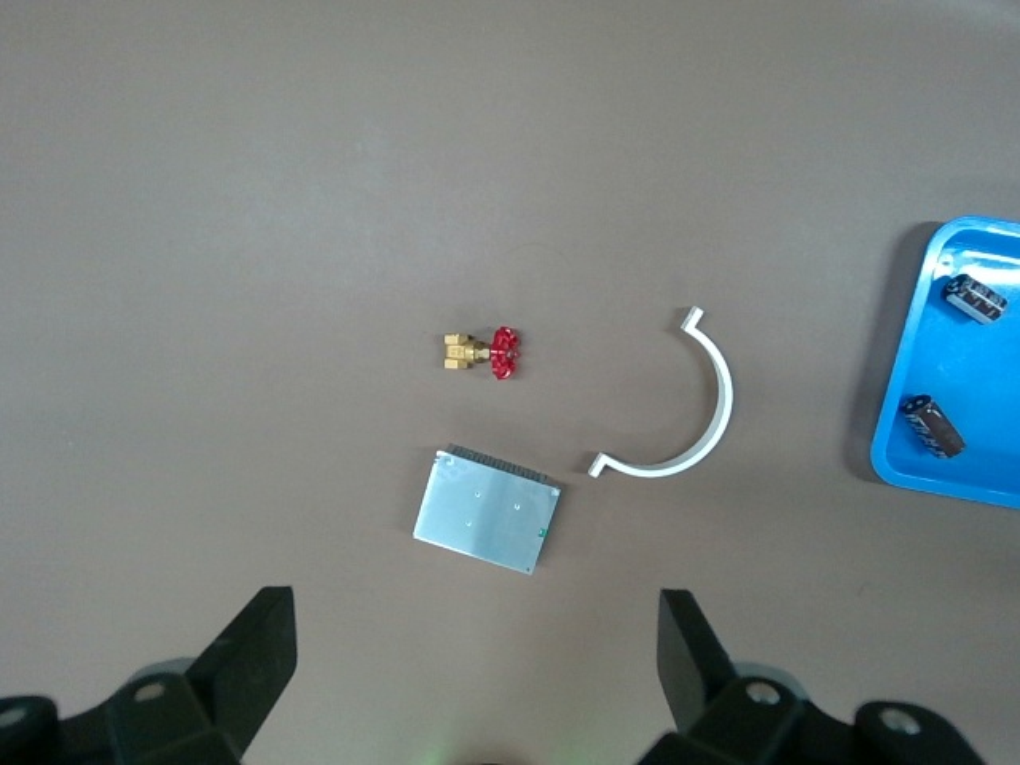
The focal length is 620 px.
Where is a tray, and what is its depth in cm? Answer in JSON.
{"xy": [958, 359], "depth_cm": 60.8}
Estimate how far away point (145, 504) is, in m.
0.691
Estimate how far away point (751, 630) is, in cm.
66.7
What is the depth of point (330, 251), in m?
0.635
